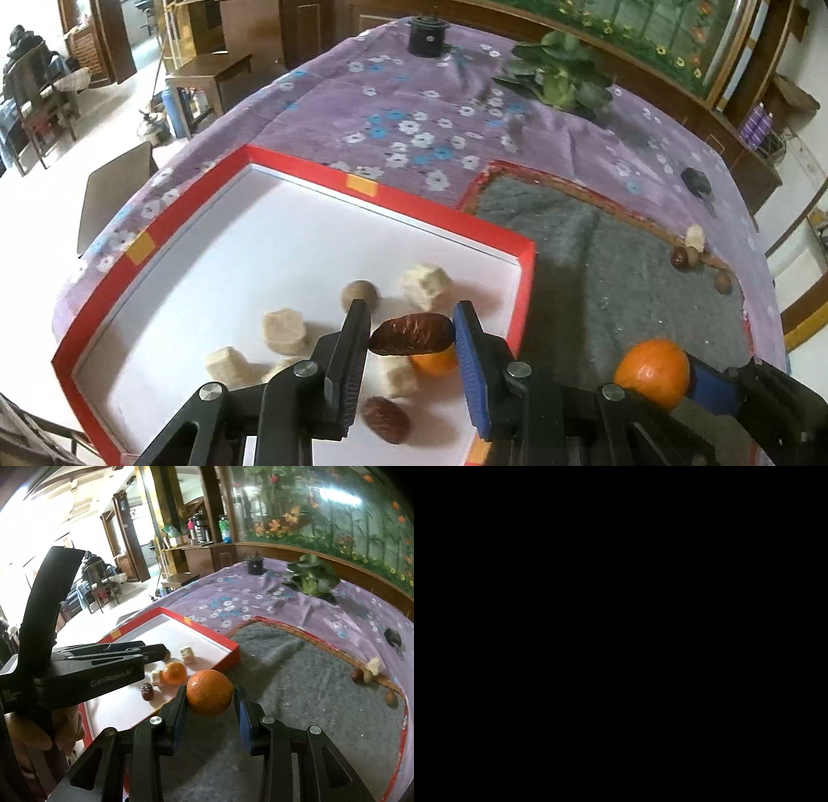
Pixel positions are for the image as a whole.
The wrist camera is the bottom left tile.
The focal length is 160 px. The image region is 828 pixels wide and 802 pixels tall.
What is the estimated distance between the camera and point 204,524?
1427mm

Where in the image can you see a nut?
[390,697]

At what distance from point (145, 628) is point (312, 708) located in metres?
0.371

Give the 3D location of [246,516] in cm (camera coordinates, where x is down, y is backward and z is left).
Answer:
(-123.4, -106.6, -35.2)

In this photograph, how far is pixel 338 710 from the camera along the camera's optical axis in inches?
6.00

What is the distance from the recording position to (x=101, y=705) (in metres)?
0.211

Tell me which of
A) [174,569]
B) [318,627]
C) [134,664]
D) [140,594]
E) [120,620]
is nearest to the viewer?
[134,664]

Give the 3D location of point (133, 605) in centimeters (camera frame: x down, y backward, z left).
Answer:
(-74.7, -242.5, 127.4)

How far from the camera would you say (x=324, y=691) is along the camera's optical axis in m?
0.178

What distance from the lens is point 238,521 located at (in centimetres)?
114.6

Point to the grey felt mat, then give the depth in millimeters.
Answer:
(298,673), 211 millimeters

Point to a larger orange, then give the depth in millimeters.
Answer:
(209, 692), 101 millimeters

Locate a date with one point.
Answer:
(356, 674)

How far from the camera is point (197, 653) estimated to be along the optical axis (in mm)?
271

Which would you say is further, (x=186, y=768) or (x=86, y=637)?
(x=86, y=637)

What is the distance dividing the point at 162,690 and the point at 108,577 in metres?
3.285

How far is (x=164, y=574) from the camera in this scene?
2.160 metres

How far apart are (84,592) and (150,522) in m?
2.117

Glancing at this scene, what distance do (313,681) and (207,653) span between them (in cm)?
17.6

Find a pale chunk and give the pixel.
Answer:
(375, 665)

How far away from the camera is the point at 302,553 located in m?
0.926

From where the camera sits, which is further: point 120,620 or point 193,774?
point 120,620
